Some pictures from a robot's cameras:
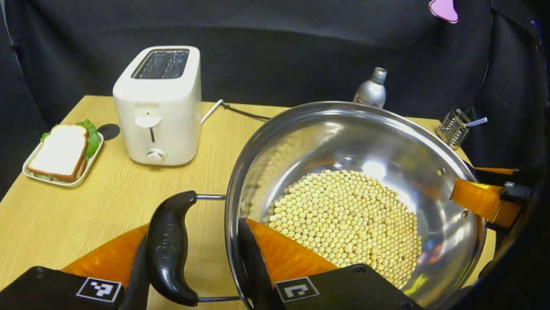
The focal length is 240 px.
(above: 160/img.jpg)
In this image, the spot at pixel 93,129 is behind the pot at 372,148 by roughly 0.09m.
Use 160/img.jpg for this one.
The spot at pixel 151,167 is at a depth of 0.36m.
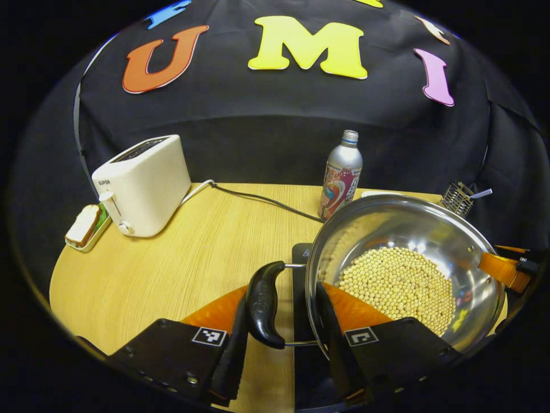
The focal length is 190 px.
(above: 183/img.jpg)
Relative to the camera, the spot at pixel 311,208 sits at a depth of 0.37m.
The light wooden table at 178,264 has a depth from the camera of 0.25m.
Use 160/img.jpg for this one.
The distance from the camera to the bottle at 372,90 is 0.42m.
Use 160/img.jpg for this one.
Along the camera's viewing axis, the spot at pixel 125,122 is 0.29m out.
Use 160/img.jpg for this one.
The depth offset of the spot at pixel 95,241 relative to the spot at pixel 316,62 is -0.39m.
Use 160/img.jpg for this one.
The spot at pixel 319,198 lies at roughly 0.23m from the camera.
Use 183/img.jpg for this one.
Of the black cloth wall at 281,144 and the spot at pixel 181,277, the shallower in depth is the spot at pixel 181,277.
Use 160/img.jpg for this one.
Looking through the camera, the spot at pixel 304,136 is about 0.23m away.
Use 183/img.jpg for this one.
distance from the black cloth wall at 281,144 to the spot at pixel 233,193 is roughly 0.23m
